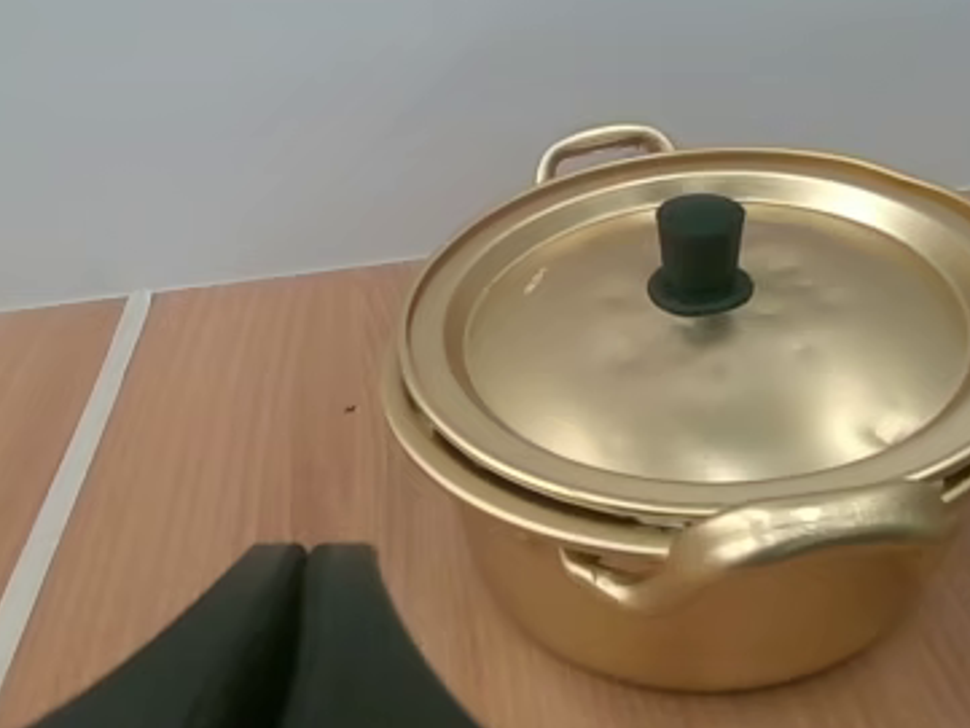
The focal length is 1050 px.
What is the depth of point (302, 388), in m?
0.413
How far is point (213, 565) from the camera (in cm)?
33.1
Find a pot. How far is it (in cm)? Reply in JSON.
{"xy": [710, 385], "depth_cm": 25.3}
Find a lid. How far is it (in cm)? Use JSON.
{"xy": [675, 331], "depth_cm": 27.0}
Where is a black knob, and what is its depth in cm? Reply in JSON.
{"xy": [699, 278], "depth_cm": 27.1}
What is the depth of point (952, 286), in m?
0.280
